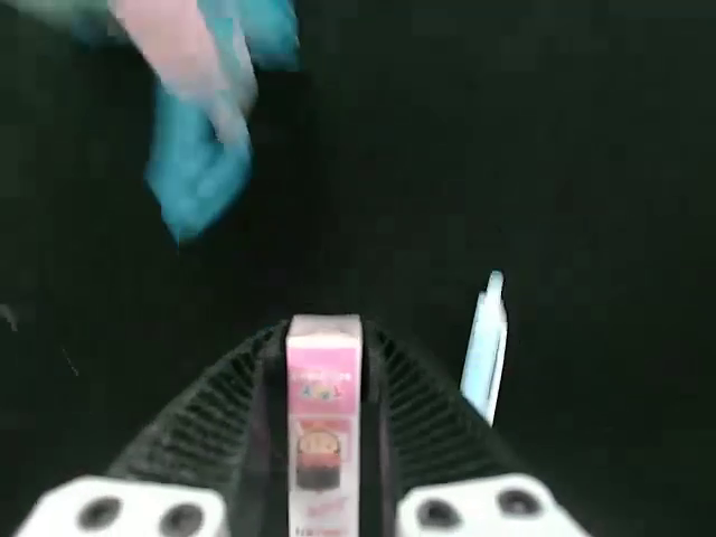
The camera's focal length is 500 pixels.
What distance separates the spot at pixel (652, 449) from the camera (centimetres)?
19.1 centimetres

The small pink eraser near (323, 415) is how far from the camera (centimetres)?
12.3 centimetres

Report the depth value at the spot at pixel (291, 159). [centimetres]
21.7 centimetres

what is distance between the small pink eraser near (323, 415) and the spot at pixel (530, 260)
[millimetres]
121 millimetres

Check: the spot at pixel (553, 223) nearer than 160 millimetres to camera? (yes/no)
no

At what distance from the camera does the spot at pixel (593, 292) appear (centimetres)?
20.5 centimetres

